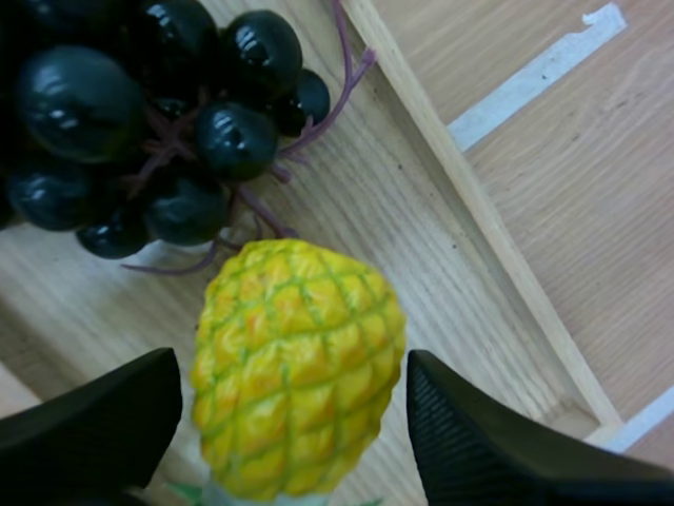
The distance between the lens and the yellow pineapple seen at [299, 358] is 8.4 centimetres.
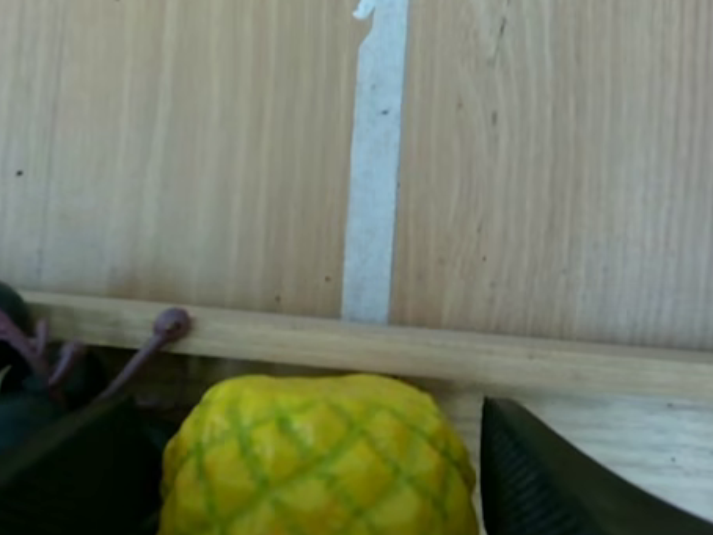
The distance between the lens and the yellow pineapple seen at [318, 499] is 8.9 centimetres.
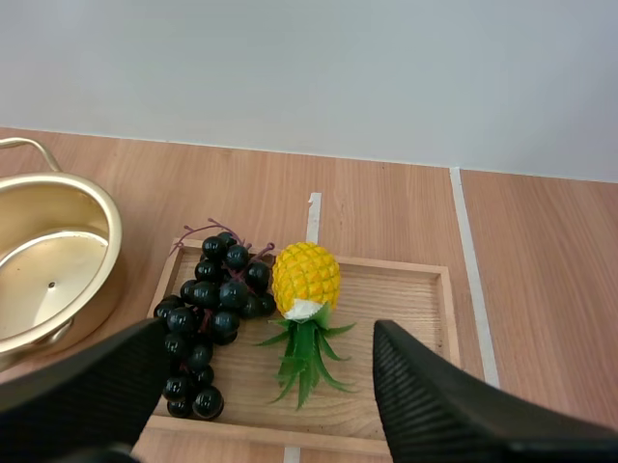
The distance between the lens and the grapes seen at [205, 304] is 28.8 centimetres.
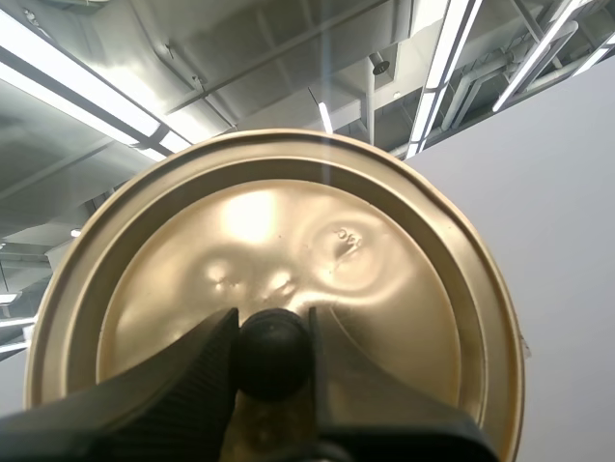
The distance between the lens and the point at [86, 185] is 243.3 centimetres.
